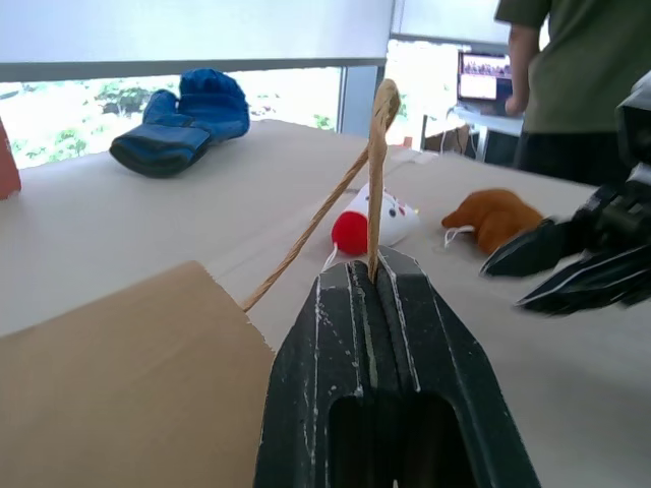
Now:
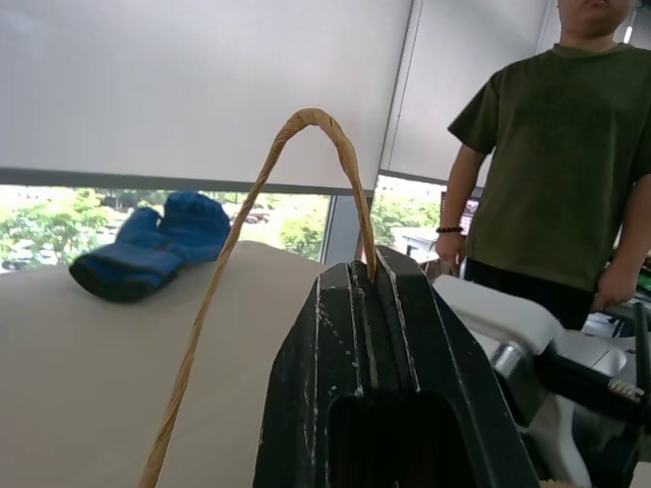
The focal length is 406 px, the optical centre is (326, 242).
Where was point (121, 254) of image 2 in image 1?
[152, 133]
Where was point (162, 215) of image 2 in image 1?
[179, 97]
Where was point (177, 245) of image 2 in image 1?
[201, 122]
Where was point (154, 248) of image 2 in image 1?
[180, 126]
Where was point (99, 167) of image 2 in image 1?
[106, 54]
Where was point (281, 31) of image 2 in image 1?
out of view
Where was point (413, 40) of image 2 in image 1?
out of view
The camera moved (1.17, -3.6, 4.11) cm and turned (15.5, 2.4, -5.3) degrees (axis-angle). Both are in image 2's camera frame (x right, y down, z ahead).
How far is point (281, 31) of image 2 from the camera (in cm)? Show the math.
Match in image 1: out of view, so can't triangulate
Depth: about 99.7 cm
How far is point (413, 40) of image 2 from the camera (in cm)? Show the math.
Match in image 1: out of view, so can't triangulate
Depth: about 149.8 cm
